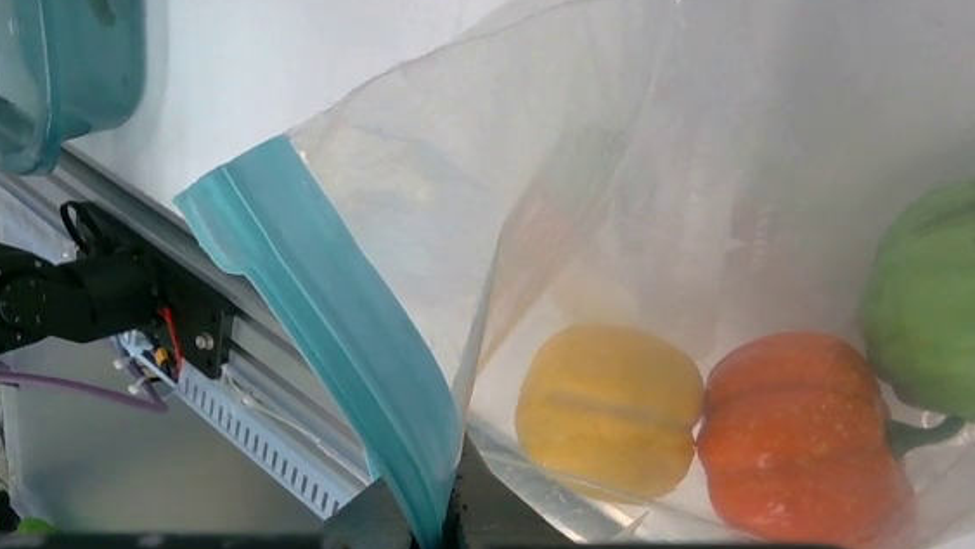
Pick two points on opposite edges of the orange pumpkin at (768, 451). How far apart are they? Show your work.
True span ≈ 6.9 cm
Edge pixels: (702, 465), (887, 428)
Span in the image = √((887 - 702)² + (465 - 428)²) = 189 px
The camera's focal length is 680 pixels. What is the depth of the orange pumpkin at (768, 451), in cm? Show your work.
Depth = focal length × true span / span in the image = 680 × 6.9 / 189 = 24.8 cm
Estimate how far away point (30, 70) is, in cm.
56.4
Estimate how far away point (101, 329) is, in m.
0.498
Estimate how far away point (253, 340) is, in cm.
49.2
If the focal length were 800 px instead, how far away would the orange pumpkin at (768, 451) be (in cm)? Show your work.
Depth = focal length × true span / span in the image = 800 × 6.9 / 189 = 29.2 cm
